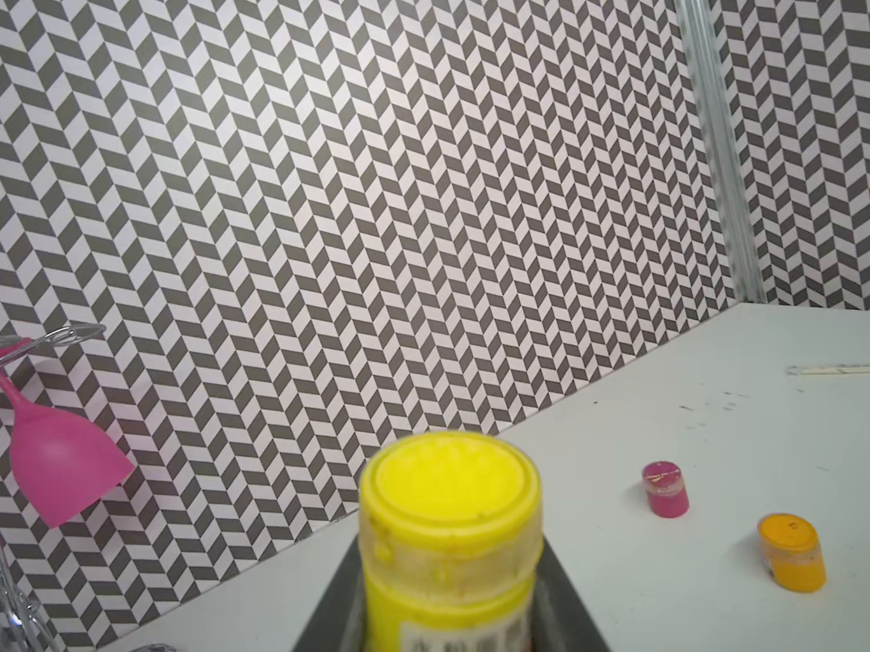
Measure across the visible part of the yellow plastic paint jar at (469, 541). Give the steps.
Real size ≈ 3.0 cm
Edge pixels: (359, 541), (542, 541)
Size in pixels = 542 - 359 = 183 px
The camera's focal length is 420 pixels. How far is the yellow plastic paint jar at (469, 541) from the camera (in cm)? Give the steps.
Distance = focal length × real size / size in pixels = 420 × 3.0 / 183 = 6.9 cm
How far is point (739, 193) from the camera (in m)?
0.718
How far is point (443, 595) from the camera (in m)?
0.065
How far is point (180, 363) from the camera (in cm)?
51.3
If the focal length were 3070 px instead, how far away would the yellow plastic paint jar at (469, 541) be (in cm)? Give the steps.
Distance = focal length × real size / size in pixels = 3070 × 3.0 / 183 = 50.3 cm
